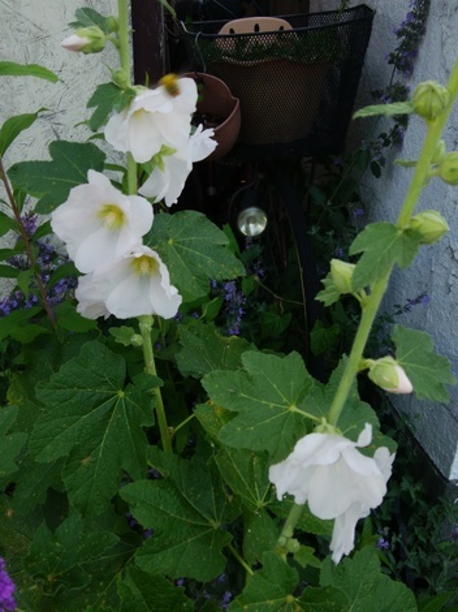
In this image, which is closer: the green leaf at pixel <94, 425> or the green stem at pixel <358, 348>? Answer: the green stem
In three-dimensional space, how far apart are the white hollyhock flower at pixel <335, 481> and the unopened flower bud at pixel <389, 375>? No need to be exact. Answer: roughly 0.1 metres
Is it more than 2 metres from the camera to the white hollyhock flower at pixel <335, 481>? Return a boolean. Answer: false
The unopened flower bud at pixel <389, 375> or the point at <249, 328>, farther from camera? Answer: the point at <249, 328>
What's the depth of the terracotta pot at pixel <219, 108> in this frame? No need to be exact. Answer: roughly 1.8 metres
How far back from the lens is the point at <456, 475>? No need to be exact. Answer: roughly 1.7 metres
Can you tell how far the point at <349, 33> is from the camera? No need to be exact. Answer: roughly 1.8 metres
